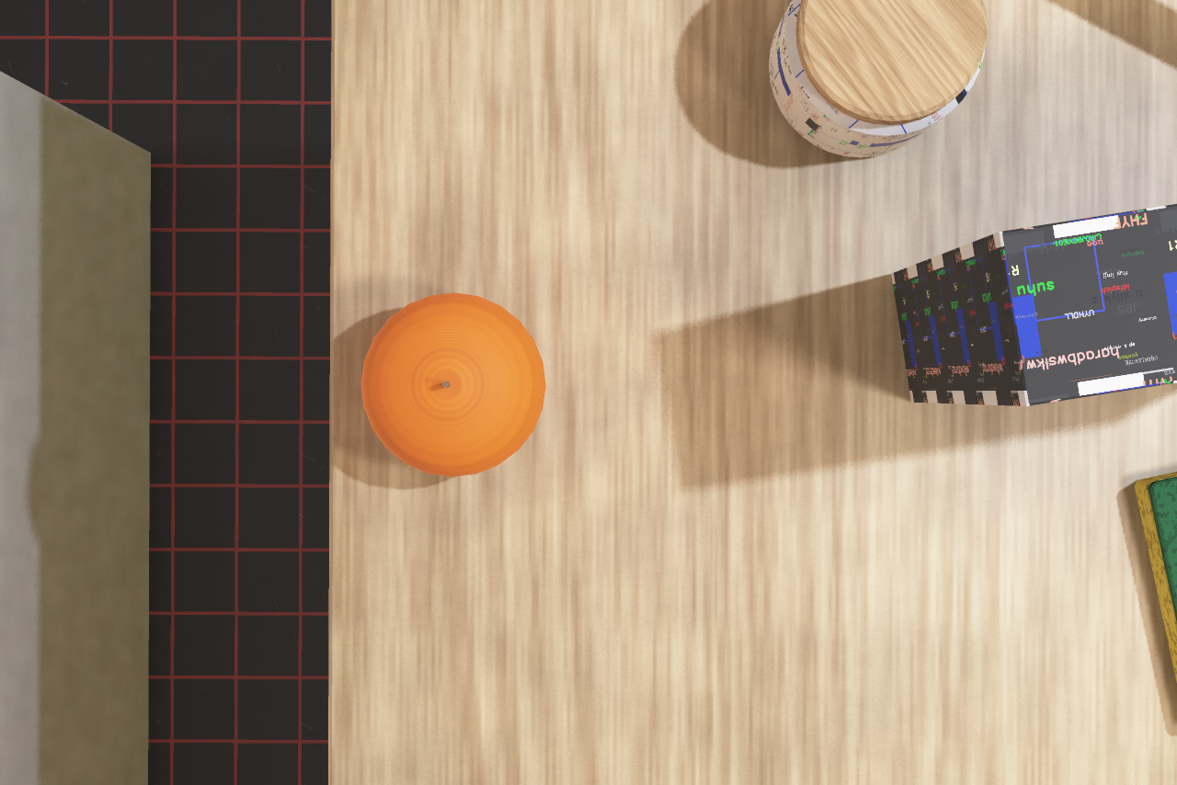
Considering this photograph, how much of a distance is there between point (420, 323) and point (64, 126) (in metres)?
0.64

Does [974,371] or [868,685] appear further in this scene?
[868,685]

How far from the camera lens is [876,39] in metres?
0.74

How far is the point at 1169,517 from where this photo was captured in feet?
2.66

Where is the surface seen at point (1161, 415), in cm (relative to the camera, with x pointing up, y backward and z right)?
(-1.1, -83.7, 26.7)

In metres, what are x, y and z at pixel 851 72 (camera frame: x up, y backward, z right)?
(0.132, -0.740, 0.108)

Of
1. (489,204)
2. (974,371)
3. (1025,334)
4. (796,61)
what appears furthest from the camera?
(489,204)

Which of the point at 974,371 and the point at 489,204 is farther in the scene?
the point at 489,204

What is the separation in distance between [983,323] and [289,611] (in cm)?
101.6

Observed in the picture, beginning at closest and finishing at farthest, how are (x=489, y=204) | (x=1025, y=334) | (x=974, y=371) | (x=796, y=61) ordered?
1. (x=1025, y=334)
2. (x=974, y=371)
3. (x=796, y=61)
4. (x=489, y=204)

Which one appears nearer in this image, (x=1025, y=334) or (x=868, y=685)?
(x=1025, y=334)

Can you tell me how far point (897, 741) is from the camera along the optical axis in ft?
2.75

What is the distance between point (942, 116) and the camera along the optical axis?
760 mm

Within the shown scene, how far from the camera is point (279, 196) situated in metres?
1.57

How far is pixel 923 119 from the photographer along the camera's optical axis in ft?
2.48

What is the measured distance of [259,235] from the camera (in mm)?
1568

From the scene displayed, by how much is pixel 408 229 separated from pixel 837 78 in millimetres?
217

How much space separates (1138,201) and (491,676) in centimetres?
37.4

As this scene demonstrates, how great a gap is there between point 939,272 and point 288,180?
94.2 centimetres

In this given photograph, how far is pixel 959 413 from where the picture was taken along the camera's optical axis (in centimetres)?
83.7

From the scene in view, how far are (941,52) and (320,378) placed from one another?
3.016 feet

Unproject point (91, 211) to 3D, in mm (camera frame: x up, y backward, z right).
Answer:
(139, -1382, -382)

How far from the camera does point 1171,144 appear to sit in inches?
32.97
